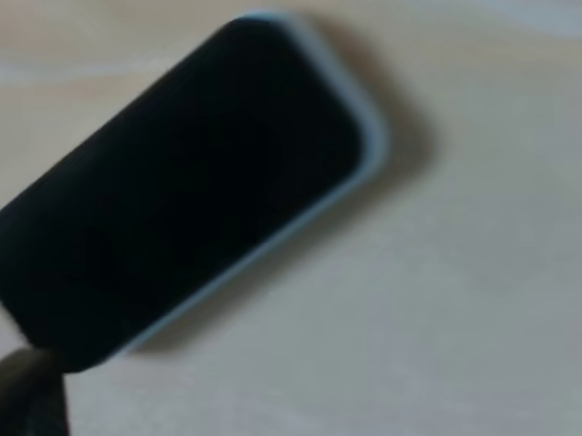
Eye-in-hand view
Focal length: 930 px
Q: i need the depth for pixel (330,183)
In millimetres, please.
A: 272
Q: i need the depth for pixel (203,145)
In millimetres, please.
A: 275
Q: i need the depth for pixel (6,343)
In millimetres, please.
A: 337
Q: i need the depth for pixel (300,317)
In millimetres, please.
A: 304
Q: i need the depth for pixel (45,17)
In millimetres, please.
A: 313
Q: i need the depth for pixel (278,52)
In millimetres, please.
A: 269
